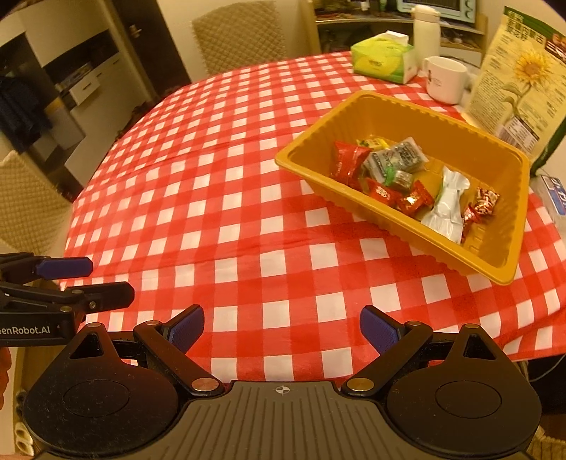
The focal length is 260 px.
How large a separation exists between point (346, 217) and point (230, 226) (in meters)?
0.147

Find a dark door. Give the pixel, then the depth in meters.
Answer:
(148, 46), 2.225 meters

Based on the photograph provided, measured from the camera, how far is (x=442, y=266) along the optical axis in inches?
9.84

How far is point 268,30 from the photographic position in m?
0.993

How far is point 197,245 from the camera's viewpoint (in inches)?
13.16

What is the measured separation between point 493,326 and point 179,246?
0.395 meters

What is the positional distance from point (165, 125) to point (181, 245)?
1.354 feet

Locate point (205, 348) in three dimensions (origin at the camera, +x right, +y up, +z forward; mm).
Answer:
(-82, -110, 259)

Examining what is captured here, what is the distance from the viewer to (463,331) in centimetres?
7.5

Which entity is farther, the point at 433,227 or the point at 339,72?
the point at 339,72

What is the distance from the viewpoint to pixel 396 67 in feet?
1.449

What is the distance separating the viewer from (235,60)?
111.1 cm

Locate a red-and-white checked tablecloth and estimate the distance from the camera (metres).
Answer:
[226, 197], 0.373 metres

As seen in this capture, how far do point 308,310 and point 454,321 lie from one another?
15.3 cm

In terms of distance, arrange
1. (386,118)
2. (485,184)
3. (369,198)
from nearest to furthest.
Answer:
(369,198) < (485,184) < (386,118)

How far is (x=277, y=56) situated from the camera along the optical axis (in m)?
1.104

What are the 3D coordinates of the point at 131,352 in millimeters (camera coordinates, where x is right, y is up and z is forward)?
(-55, -39, 79)

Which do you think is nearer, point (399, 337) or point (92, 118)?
point (399, 337)

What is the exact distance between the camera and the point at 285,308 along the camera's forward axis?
0.267 meters
